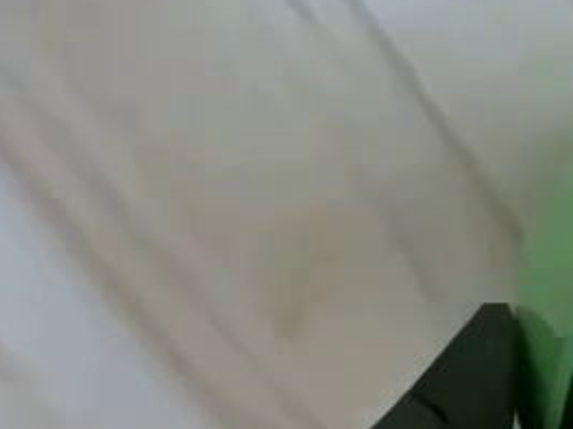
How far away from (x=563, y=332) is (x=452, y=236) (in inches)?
2.42

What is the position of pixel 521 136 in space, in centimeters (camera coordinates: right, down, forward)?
(4.9, -1.6, 14.0)

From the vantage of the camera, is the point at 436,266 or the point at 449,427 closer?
the point at 449,427

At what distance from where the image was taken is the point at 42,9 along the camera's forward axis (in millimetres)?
145

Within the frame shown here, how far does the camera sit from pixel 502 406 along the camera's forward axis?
6.9 cm

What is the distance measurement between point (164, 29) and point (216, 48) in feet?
0.034

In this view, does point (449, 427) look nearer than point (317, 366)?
Yes

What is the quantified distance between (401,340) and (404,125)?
0.045m

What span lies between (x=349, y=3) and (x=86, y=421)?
0.099m

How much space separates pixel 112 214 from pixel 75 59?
3.0cm

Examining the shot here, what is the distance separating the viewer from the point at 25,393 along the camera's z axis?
155mm

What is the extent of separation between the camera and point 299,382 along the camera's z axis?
0.150m

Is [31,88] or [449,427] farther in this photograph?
[31,88]

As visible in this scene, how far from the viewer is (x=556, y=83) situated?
138 millimetres

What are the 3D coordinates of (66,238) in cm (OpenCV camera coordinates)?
(-4.1, 0.5, 15.0)

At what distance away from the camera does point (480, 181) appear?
14.2 cm

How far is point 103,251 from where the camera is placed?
5.91 inches

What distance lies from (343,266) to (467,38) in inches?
2.09

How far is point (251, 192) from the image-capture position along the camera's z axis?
0.146 meters

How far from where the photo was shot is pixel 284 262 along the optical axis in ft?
0.484

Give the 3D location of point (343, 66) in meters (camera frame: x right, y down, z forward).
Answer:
(0.012, -0.030, 0.142)
